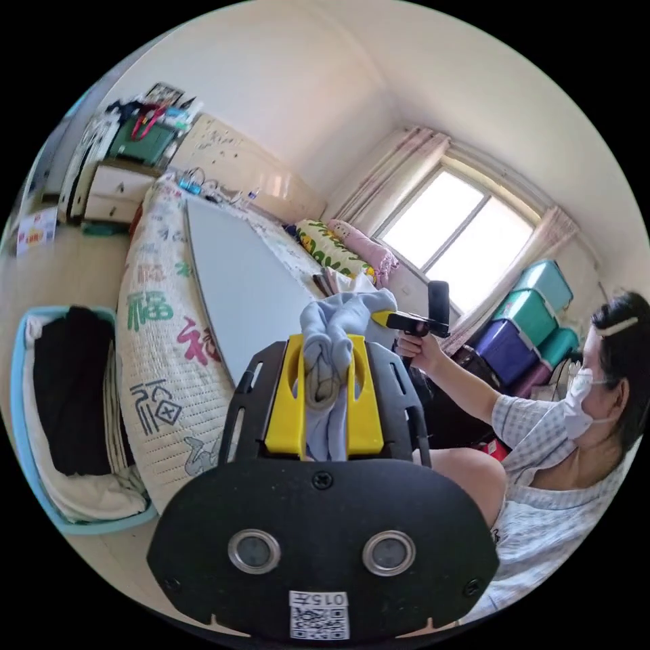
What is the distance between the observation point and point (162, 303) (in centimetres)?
26.8

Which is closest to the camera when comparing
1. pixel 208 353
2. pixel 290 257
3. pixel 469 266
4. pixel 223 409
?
pixel 223 409

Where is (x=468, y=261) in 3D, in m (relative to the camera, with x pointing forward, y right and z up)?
(1.657, 1.529, 0.769)

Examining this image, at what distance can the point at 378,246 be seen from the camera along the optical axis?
61.81 inches

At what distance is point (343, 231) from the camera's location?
5.624 feet

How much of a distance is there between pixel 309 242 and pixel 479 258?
5.974ft

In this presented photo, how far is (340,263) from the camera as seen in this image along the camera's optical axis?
1.506 m

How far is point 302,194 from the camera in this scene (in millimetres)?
1982

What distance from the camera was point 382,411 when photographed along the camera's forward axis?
2.82 inches

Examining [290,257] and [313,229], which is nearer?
[290,257]

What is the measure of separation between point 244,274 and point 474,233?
2353mm

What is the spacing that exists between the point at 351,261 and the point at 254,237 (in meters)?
0.838

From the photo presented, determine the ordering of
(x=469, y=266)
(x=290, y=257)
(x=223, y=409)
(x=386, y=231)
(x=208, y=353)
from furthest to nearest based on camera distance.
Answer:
(x=386, y=231)
(x=469, y=266)
(x=290, y=257)
(x=208, y=353)
(x=223, y=409)

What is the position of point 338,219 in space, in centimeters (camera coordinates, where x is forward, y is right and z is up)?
(210.5, 13.2, 138.5)

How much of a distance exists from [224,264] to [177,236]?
0.215 metres

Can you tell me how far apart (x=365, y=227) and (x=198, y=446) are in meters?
2.330

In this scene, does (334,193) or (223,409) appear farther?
(334,193)

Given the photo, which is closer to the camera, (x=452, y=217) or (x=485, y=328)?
(x=485, y=328)

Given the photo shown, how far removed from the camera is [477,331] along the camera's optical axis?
4.317 ft

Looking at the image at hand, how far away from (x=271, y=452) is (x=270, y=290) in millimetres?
562

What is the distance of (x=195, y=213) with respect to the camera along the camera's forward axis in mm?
644

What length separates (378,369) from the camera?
0.091 meters

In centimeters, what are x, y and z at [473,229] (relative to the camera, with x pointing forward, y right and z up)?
(157.9, 163.9, 114.4)
